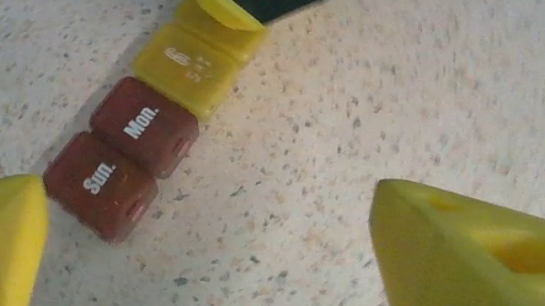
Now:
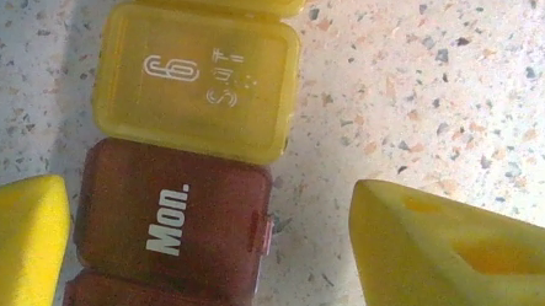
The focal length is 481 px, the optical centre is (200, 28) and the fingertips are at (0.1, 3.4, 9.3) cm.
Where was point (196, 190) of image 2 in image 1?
[160, 113]
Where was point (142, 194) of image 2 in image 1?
[134, 105]
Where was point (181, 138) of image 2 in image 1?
[166, 88]
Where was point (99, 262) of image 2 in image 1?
[97, 128]
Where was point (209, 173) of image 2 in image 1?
[170, 108]
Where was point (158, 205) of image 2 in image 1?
[139, 113]
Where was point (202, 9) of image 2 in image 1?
[201, 39]
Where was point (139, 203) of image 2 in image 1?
[131, 109]
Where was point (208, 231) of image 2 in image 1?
[157, 133]
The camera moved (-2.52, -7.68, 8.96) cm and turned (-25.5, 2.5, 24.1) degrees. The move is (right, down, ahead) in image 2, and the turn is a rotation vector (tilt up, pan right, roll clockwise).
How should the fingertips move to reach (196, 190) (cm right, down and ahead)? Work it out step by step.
Same point in image 1: (160, 113)
Lens distortion: small
Without the rotation = (160, 113) rotated by (25.5, -2.5, -24.1) degrees = (132, -85)
Shift in y = -85 - 190 = -275 px
Pixels from centre = -85 - 28 = -113 px
Depth = (focal length · move down - pixels from centre · move ahead) / shift = (481 · (-7.68) - (-113) · 8.96) / (-275) = (-3694.08 - (-1012.48)) / (-275) = -2681.6 / (-275) = 9.8 cm
Right of the camera = (x - centre x) · depth / focal length = (196 - 200) · 9.8 / 481 = -0.1 cm
Down from the camera = (y - centre y) · depth / focal length = (190 - 28) · 9.8 / 481 = 3.3 cm
From the fingertips = (right, down, depth) - fingertips = (-0.1, 3.3, 9.8) - (0.1, 3.4, 9.3) = (-0.2, -0.1, 0.5) cm
Between the fingers? yes
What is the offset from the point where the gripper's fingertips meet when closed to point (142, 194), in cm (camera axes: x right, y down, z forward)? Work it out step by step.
Same point in image 1: (134, 105)
Lens distortion: small
Without the rotation = (134, 105) rotated by (25.5, -2.5, -24.1) degrees = (104, -81)
Shift in y = -81 - 194 = -275 px
Pixels from centre = -81 - 28 = -109 px
Depth = (focal length · move down - pixels from centre · move ahead) / shift = (481 · (-7.68) - (-109) · 8.96) / (-275) = (-3694.08 - (-976.64)) / (-275) = -2717.44 / (-275) = 9.9 cm
Right of the camera = (x - centre x) · depth / focal length = (142 - 200) · 9.9 / 481 = -1.2 cm
Down from the camera = (y - centre y) · depth / focal length = (194 - 28) · 9.9 / 481 = 3.4 cm
From the fingertips = (right, down, depth) - fingertips = (-1.2, 3.4, 9.9) - (0.1, 3.4, 9.3) = (-1.3, 0.0, 0.6) cm
Between the fingers? yes
